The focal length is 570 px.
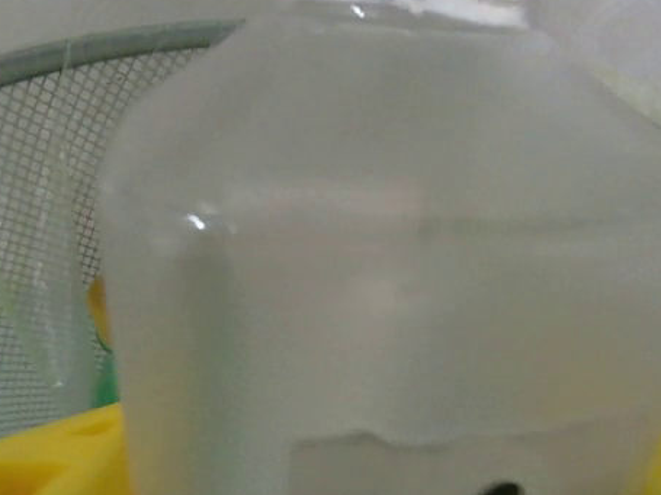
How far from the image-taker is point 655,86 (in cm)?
24.3

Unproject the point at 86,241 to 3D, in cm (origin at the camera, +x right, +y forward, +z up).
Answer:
(-7.8, 18.6, 0.2)

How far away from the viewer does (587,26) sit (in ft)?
0.748

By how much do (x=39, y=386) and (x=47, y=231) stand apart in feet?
0.171

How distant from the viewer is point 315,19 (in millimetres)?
233

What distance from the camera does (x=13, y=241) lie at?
174mm

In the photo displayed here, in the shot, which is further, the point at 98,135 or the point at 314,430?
the point at 98,135

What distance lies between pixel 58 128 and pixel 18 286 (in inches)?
2.02

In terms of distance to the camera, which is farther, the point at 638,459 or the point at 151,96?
the point at 151,96

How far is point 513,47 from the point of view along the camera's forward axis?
0.232 meters

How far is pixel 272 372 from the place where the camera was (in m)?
0.063

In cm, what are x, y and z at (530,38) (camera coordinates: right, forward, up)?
(8.4, 23.3, 8.7)

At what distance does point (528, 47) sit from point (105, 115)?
16.7 cm

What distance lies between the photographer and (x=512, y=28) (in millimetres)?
233

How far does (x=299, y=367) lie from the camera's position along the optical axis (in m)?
0.063

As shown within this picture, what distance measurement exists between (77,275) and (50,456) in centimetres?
12.5

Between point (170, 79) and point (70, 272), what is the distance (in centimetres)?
7.0

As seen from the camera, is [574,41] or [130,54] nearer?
[130,54]

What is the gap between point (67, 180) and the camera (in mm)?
176

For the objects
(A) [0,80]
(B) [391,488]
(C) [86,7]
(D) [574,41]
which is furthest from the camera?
(C) [86,7]

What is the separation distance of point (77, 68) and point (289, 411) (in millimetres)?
144

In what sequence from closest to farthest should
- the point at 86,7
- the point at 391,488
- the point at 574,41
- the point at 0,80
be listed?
the point at 391,488 → the point at 0,80 → the point at 574,41 → the point at 86,7

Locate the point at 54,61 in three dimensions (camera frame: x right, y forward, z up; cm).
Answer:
(-7.8, 16.4, 5.2)
